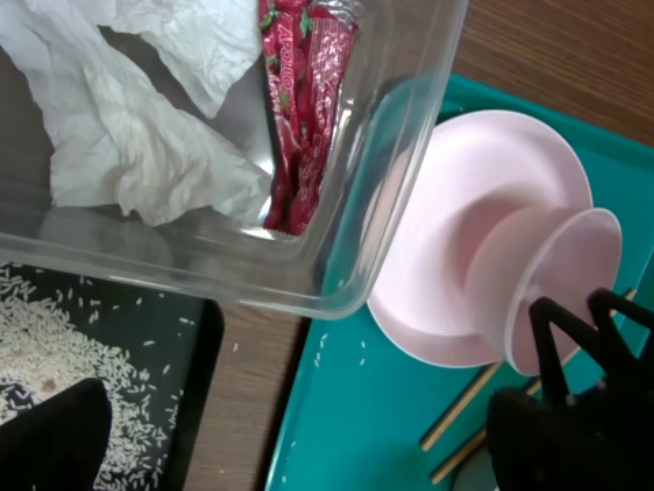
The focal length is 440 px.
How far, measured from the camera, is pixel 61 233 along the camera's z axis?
0.704ft

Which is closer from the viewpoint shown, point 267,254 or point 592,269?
point 267,254

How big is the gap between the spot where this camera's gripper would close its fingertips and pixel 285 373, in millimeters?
238

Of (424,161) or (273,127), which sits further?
(424,161)

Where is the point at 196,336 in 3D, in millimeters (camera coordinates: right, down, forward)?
(-88, 61, 295)

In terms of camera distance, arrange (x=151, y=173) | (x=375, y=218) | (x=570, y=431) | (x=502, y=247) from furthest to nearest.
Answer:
(x=502, y=247) → (x=151, y=173) → (x=375, y=218) → (x=570, y=431)

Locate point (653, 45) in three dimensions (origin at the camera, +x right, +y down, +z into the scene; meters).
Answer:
(0.248, -0.152, 0.350)

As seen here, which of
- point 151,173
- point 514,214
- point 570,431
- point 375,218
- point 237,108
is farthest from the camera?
point 514,214

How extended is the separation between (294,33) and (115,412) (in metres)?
0.27

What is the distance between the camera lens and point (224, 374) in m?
0.31

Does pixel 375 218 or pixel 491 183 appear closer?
pixel 375 218

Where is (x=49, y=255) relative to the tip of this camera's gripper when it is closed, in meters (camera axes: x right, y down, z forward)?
(-0.102, -0.030, 0.072)

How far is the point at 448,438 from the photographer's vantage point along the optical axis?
375mm

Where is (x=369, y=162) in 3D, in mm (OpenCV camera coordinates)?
(27, -53, 286)

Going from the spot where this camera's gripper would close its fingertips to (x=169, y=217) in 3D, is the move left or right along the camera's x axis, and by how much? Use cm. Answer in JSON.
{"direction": "left", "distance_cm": 8.1}

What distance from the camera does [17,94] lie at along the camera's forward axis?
23.4 cm

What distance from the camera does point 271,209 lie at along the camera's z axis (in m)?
0.28

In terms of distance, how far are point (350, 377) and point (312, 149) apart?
0.575 ft

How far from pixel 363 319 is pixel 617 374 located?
6.13 inches

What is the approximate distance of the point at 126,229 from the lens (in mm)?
241

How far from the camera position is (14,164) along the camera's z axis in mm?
241

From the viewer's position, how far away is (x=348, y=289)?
21.1 cm

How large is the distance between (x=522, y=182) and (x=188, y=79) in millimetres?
243

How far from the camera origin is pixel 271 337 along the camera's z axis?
31.5 cm

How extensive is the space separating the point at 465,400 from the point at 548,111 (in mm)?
229

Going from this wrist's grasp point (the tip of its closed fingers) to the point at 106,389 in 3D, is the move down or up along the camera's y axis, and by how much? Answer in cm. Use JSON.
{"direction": "down", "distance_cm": 6.2}

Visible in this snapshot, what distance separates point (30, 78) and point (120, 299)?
0.14 meters
